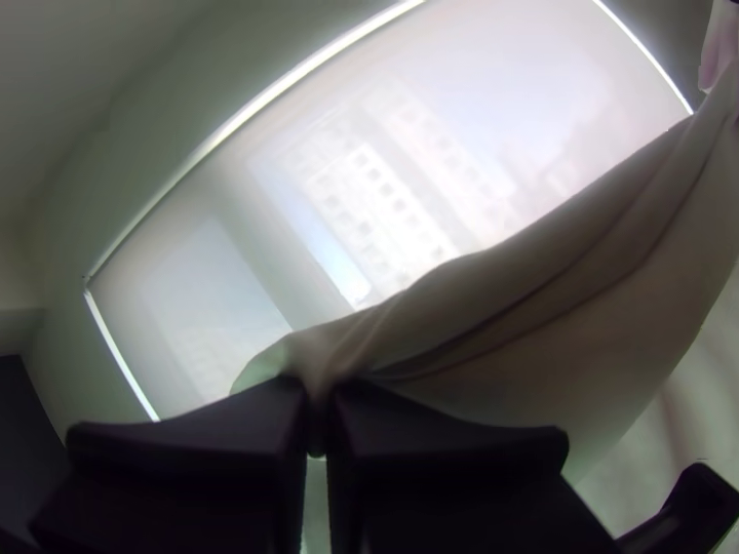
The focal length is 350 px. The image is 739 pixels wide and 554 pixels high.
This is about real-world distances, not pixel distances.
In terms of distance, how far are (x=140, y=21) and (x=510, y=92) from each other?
998 mm

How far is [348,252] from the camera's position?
0.788m

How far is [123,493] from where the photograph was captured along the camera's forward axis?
3.3cm

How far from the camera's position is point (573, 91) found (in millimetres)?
738

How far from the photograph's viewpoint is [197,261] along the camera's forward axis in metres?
0.820

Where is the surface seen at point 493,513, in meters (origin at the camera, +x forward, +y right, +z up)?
(0.039, 0.019, -0.032)

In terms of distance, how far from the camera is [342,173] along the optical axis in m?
0.788

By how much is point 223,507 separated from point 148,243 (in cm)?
99.4

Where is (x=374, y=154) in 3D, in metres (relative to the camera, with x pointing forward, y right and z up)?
(0.782, 0.016, 0.281)

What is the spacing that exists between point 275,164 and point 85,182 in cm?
68.6

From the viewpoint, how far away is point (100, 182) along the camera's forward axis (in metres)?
0.839

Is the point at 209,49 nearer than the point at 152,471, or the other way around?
the point at 152,471

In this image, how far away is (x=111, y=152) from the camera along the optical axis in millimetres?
835

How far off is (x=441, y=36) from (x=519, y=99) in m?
0.259

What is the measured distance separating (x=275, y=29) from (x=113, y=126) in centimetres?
59.6

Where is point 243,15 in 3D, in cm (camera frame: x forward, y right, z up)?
(79.7, -33.8, 78.9)

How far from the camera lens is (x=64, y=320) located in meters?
0.866

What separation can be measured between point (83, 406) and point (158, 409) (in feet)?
1.231

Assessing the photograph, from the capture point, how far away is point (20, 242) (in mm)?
841

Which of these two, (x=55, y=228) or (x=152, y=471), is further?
(x=55, y=228)
